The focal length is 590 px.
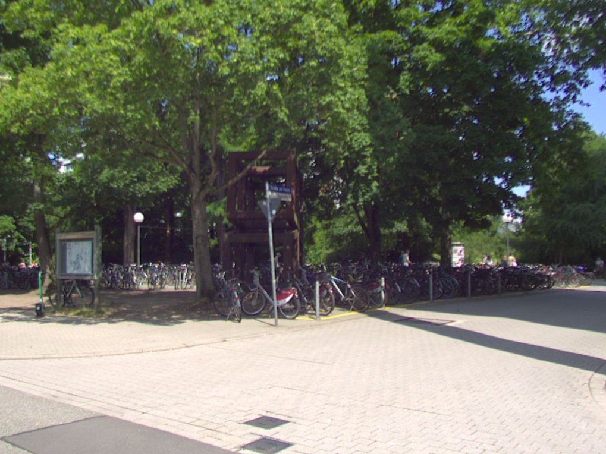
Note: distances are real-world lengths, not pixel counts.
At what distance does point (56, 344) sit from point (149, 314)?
4.82 metres

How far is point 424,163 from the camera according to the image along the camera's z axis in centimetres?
1833

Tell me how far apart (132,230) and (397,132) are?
28107 millimetres

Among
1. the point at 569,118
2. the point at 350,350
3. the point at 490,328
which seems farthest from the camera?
the point at 569,118

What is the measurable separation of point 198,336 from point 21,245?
4385cm

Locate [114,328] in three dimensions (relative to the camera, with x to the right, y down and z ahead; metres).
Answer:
(-4.27, 2.23, 12.98)

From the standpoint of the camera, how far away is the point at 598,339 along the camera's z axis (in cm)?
1149

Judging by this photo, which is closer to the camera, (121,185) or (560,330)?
(560,330)

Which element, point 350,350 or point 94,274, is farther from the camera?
point 94,274

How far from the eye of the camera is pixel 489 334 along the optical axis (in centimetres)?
1192

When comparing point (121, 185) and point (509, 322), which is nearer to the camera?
point (509, 322)

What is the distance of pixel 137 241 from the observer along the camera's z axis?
149 ft

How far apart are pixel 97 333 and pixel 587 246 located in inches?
1805

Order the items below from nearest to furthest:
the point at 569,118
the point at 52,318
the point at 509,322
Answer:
the point at 509,322 → the point at 52,318 → the point at 569,118

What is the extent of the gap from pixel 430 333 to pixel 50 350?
7273mm

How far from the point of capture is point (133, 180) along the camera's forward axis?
23766mm

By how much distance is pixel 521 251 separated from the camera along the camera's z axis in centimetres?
5381

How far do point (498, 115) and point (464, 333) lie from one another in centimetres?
993

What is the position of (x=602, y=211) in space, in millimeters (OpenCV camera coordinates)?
(23745, -1107, 50599)

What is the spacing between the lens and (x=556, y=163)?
23690 millimetres

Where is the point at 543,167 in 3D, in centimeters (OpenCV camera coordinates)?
(817, -196, 2147)

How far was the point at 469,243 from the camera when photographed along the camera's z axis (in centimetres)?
5369

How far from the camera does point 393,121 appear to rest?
1475cm
